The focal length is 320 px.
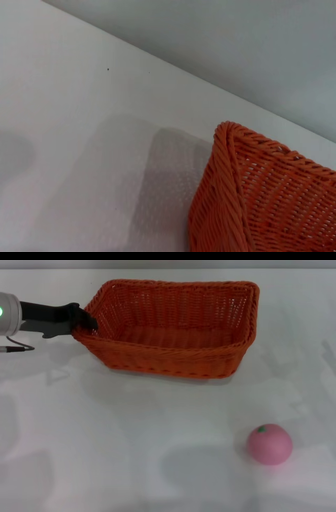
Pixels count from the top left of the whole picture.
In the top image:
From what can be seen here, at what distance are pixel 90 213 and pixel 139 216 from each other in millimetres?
43

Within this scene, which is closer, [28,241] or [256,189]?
[28,241]

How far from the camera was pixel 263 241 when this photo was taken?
1.035ft

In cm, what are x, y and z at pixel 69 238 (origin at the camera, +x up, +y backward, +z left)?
(-7.9, -23.0, 6.7)

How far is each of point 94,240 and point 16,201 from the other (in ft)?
0.204

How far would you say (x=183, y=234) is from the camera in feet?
0.936

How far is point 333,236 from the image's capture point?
0.343 meters

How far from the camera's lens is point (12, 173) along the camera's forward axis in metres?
0.233

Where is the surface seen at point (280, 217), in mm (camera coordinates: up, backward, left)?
(-90, -322, -116)

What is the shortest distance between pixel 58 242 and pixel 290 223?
225 mm

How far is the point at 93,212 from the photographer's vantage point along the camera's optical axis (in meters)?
0.250

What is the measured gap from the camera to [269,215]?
31.9 centimetres

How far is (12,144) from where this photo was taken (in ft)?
0.804

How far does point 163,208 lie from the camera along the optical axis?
28.8 centimetres

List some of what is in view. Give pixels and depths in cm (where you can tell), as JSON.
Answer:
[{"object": "orange basket", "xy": [252, 194], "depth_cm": 30.8}, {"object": "table", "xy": [79, 131]}]
